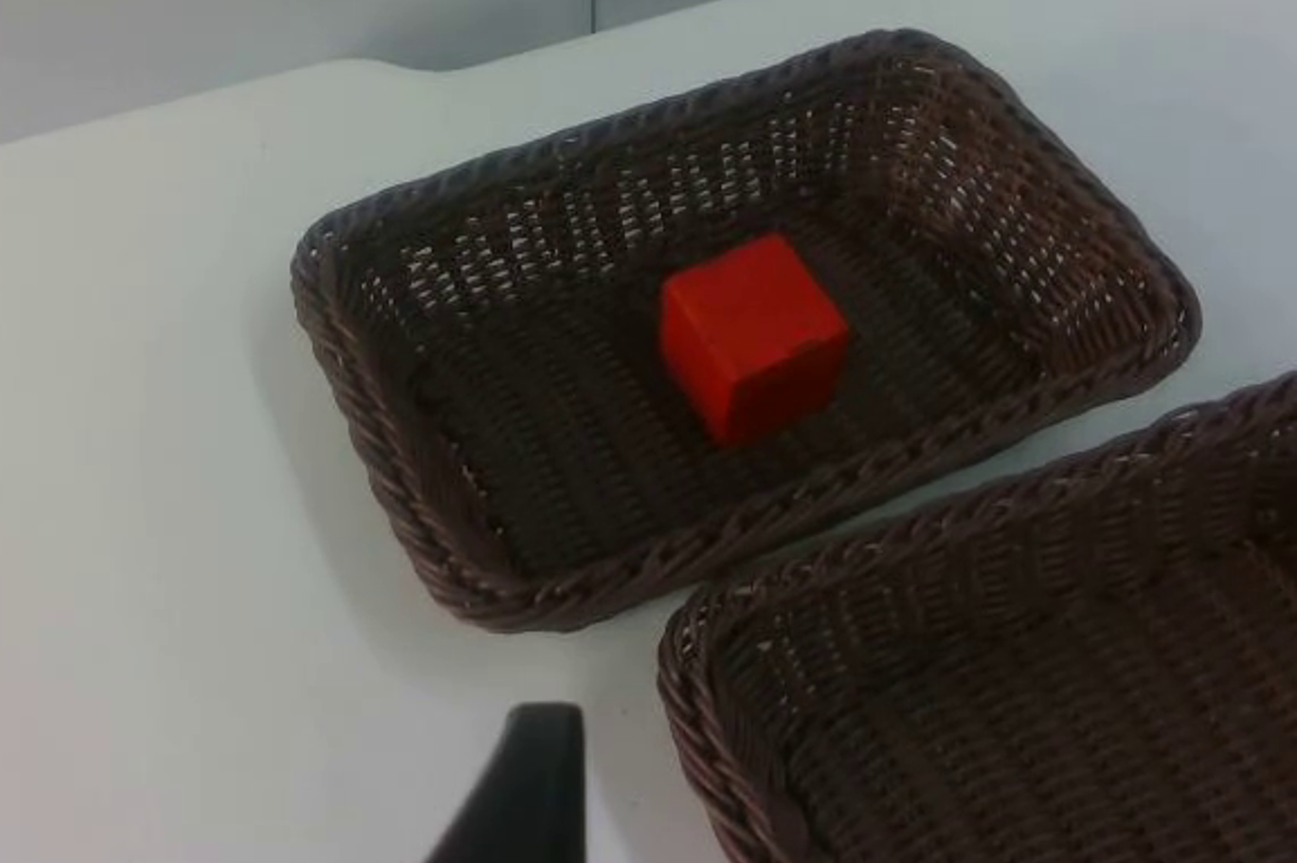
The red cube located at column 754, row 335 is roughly 6.4 cm across.
